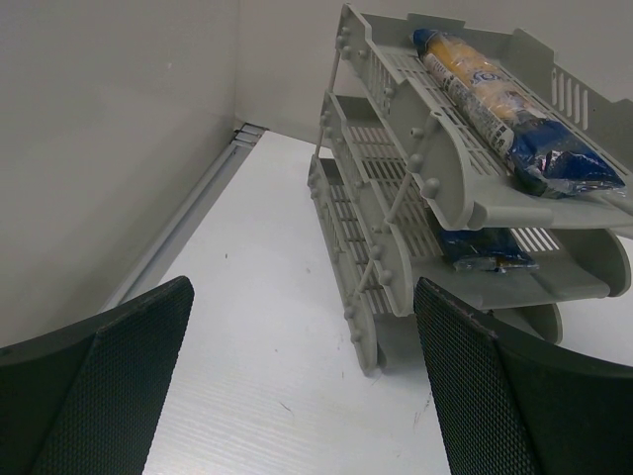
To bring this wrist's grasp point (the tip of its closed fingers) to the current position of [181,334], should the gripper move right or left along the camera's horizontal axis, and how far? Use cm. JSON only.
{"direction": "left", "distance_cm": 4.3}

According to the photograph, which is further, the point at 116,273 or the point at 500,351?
the point at 116,273

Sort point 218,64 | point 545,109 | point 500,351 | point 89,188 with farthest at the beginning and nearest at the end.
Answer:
point 218,64 > point 545,109 > point 89,188 > point 500,351

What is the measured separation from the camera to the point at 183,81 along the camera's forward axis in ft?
1.592

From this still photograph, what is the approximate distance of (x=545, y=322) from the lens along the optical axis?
17.99 inches

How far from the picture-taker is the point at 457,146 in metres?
0.244

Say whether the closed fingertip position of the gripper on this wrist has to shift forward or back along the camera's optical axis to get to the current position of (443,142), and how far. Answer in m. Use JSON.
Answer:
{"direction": "forward", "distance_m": 0.109}

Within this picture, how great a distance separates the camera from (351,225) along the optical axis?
18.21 inches

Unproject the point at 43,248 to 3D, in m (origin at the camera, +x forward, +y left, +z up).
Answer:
(0.339, 0.241, -0.007)

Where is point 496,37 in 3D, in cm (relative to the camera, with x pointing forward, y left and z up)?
(49.9, -23.2, 26.5)

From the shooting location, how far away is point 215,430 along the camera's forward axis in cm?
33.4

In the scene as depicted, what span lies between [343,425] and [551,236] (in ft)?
0.994

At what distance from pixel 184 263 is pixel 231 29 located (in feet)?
1.191

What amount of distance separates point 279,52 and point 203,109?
0.504 feet

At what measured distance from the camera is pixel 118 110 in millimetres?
380

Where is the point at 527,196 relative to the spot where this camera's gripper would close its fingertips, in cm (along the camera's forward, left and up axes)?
(13.8, -16.3, 5.0)

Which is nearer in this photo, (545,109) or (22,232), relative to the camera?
(22,232)

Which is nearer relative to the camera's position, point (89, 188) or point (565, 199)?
point (565, 199)

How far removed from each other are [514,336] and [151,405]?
0.337 feet

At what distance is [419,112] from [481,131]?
0.310ft

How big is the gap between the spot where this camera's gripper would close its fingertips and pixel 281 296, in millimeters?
300

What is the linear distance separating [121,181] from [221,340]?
20.5cm

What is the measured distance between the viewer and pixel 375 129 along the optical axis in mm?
476

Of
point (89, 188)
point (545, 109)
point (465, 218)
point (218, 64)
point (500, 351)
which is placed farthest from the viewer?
point (218, 64)

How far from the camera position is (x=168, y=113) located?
1.554 feet

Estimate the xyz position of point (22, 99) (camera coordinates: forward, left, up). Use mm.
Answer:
(273, 209, 101)

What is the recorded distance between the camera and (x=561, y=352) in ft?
0.254
